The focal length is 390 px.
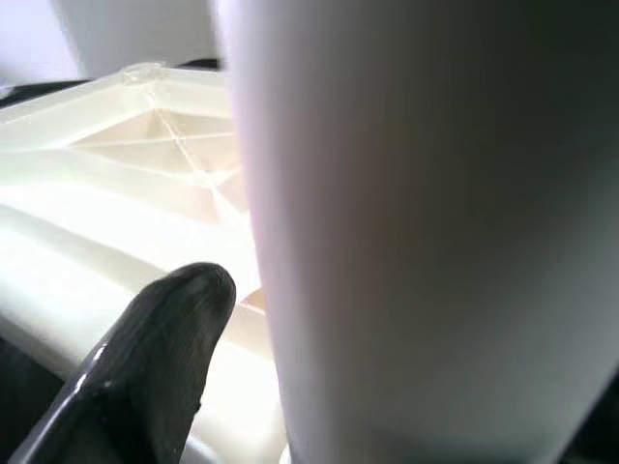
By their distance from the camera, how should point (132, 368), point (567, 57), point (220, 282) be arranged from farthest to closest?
point (220, 282) → point (132, 368) → point (567, 57)

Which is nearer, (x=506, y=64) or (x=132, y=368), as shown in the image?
(x=506, y=64)

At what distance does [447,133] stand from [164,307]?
0.179 ft

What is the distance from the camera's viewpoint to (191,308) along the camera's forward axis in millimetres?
74

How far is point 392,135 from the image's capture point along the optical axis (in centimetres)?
4.3

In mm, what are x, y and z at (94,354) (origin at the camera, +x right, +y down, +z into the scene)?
(-33, 20, 61)

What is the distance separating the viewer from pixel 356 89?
0.04 m

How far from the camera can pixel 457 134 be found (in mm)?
41

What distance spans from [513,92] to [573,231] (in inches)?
0.75

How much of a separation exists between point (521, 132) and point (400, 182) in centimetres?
1.3

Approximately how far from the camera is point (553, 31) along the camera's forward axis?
0.118ft

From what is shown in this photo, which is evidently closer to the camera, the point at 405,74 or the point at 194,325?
the point at 405,74

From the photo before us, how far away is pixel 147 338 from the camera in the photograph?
0.207ft

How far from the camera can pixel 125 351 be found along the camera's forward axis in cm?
6.0

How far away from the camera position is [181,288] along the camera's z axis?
74mm

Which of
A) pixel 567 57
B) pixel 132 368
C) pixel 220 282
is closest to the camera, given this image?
pixel 567 57

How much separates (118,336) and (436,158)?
55 millimetres

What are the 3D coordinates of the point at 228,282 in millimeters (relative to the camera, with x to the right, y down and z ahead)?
(-18, 12, 88)

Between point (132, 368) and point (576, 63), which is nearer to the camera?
point (576, 63)

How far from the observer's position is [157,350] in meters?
0.06

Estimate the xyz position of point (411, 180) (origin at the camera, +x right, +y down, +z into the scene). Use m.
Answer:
(0.012, -0.005, 0.044)

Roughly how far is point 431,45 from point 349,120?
0.01 metres
